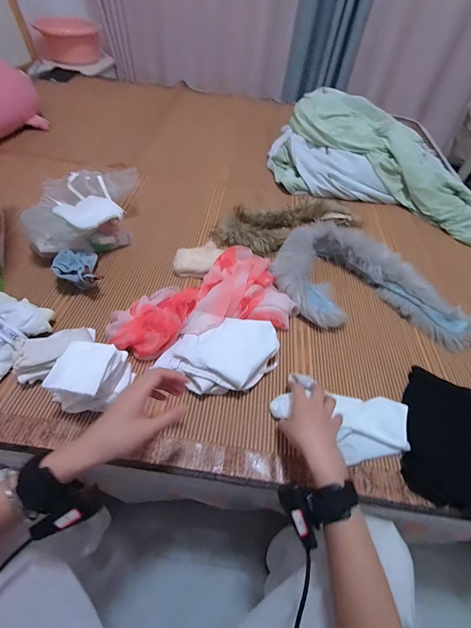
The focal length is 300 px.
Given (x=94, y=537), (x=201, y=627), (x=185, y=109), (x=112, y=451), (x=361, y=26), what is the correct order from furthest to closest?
(x=361, y=26), (x=185, y=109), (x=201, y=627), (x=94, y=537), (x=112, y=451)

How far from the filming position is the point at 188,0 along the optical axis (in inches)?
63.55

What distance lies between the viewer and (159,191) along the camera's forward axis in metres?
0.967

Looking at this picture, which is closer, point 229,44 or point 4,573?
point 4,573

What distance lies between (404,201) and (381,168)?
0.134m

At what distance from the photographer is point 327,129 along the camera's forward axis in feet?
3.544

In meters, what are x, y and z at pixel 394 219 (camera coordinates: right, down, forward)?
(0.511, -0.304, 0.976)

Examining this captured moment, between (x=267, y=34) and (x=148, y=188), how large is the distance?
1.434m

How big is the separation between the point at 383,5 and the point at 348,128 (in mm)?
1192

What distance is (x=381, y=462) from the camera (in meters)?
0.489

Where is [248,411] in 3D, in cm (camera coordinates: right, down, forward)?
(2.3, 17.1, 53.1)

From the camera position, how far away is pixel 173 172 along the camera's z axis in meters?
1.034

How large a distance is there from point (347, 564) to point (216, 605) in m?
0.619

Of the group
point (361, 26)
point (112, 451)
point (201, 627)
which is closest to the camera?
point (112, 451)

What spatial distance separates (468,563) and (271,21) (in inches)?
99.23

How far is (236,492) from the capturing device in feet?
2.197

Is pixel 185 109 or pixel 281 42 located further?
pixel 281 42

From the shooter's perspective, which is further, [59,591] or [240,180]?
[240,180]

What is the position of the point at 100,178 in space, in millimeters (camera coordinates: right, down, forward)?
(-340, -343, 765)

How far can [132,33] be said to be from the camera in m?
1.691

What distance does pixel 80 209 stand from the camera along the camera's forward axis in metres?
0.709

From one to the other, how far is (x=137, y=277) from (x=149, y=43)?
5.835 ft

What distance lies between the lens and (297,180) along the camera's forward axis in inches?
39.76
